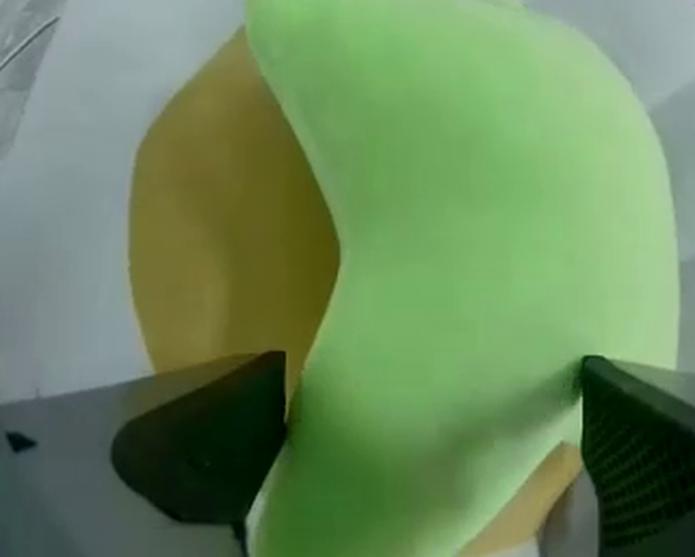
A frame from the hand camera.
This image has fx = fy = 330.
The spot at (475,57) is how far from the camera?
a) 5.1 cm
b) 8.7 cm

b

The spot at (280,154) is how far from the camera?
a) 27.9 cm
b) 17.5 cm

b

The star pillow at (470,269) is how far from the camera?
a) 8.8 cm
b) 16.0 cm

a

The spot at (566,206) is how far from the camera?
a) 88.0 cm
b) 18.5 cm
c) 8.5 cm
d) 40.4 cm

c

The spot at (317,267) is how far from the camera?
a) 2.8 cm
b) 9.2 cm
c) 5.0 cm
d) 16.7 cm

d

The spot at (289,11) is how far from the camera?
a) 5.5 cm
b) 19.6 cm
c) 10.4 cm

c

